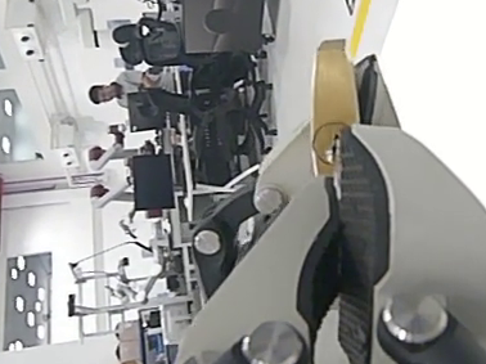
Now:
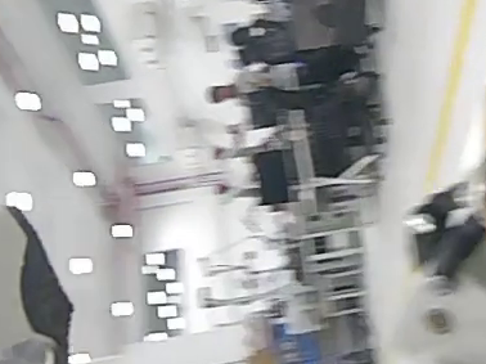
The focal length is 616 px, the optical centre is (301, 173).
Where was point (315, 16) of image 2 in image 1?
[205, 19]
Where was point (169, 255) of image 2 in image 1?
[36, 259]
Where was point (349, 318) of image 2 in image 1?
hidden
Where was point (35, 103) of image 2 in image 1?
out of view
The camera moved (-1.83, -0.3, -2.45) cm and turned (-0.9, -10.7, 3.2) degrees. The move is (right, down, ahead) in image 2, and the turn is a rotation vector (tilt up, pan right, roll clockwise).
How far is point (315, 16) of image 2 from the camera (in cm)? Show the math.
Same point in image 1: (205, 19)
Lens distortion: small
With the camera's turn undone = (205, 19) rotated by (0.9, 10.7, -3.2) degrees = (312, 13)
Shift in x = 312 - 315 = -3 px, too small to triangulate
Estimated depth ≈ 440.4 cm
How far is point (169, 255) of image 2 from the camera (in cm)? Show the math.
Same point in image 1: (36, 259)
Lens distortion: too large to triangulate
Estimated depth ≈ 613.6 cm
